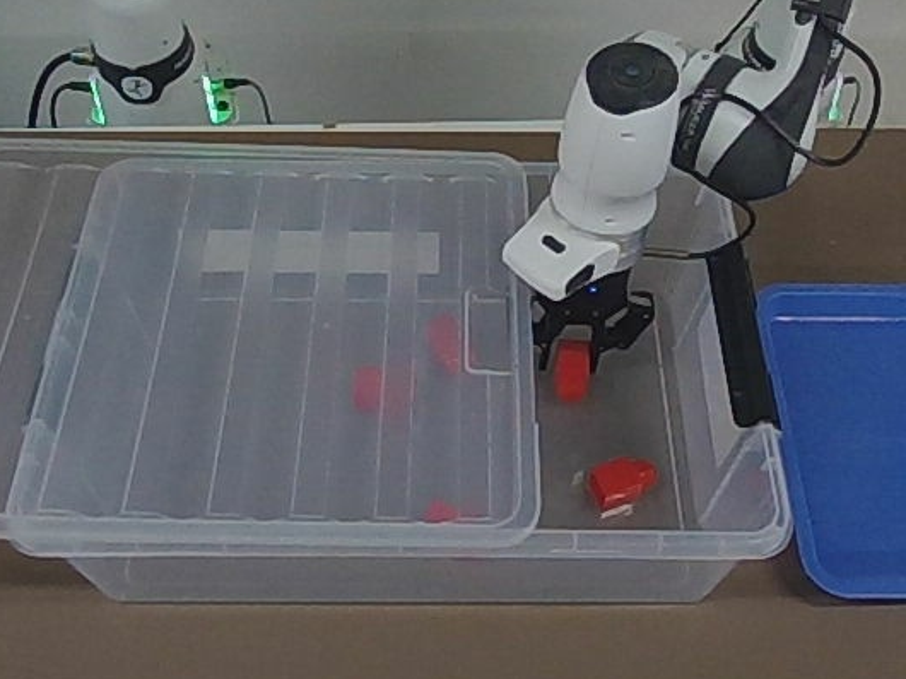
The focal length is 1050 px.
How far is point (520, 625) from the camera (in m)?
0.901
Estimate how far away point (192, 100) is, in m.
1.334
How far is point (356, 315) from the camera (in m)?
0.867
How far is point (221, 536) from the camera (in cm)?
74.8
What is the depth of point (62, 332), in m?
0.860
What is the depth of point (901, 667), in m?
0.882
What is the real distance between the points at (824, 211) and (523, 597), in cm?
57.0
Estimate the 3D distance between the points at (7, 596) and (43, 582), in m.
0.030
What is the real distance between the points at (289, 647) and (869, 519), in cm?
53.1
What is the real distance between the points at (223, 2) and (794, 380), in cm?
125.4
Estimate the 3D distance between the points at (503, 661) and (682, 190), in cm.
41.6
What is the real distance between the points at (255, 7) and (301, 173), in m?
1.000
